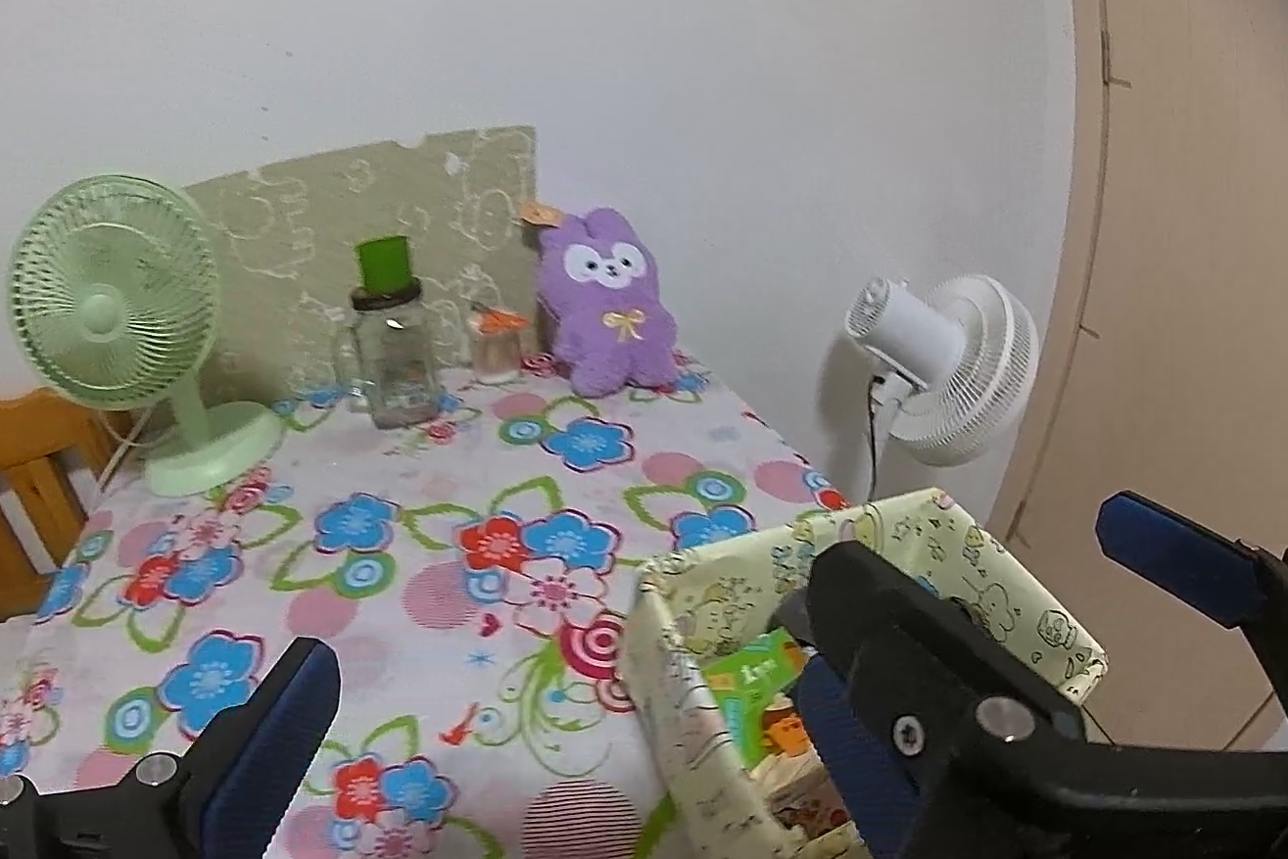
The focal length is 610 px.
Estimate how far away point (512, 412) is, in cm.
61.7
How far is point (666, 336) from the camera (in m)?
0.64
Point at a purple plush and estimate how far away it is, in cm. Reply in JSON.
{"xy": [599, 272], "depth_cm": 62.0}
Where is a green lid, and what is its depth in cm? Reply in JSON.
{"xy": [382, 260], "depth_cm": 52.6}
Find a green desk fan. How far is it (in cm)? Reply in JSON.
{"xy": [116, 290], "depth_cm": 36.8}
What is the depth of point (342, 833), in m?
0.26
